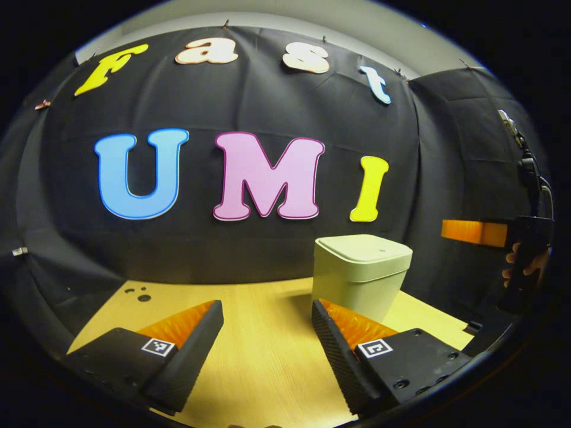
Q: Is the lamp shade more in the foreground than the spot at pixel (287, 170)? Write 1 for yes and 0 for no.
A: I can't spot any lamp shade.
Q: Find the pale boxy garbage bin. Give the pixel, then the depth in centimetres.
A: (361, 273), 31.4cm
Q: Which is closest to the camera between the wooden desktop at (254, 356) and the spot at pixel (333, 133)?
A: the wooden desktop at (254, 356)
